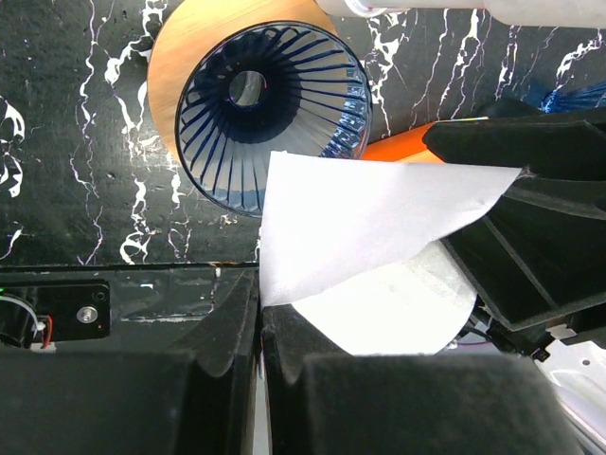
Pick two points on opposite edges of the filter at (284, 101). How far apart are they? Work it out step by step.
Real size ≈ 9.2 cm
Edges: (183, 162), (357, 59)
Size in pixels = sqrt((357 - 183)^2 + (162 - 59)^2) = 202 px
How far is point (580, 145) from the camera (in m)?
0.160
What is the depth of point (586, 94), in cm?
45.2
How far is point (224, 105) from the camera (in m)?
0.240
